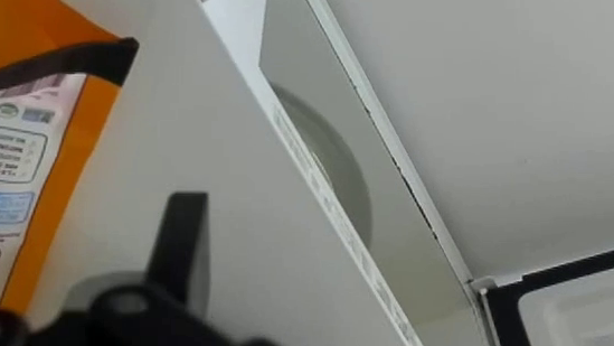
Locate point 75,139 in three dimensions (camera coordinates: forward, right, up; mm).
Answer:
(301, -86, 13)

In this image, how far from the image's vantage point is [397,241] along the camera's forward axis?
0.663 meters

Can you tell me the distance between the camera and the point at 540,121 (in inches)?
25.65

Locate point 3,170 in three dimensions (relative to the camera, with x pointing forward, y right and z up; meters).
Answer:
(0.301, -0.113, 0.001)

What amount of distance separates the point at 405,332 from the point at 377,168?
261 mm

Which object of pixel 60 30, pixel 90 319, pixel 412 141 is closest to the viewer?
pixel 90 319

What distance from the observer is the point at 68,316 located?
121 mm

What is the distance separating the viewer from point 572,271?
2.235ft

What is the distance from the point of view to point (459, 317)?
0.701 m

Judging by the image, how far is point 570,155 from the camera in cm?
66.6

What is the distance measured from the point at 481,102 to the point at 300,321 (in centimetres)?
33.4

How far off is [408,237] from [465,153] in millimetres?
82

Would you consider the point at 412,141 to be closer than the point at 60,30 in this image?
No

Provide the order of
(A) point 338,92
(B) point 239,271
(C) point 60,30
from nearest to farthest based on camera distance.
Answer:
(C) point 60,30
(B) point 239,271
(A) point 338,92

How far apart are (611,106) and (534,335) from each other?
0.189 metres

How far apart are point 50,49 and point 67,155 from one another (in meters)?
0.042

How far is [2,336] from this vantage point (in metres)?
0.105

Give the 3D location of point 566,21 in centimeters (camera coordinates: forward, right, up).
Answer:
(60.9, 19.1, 11.2)

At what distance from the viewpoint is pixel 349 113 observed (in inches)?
23.83

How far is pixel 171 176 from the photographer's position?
327 mm

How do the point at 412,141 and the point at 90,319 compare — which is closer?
the point at 90,319

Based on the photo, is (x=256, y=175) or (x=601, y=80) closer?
(x=256, y=175)
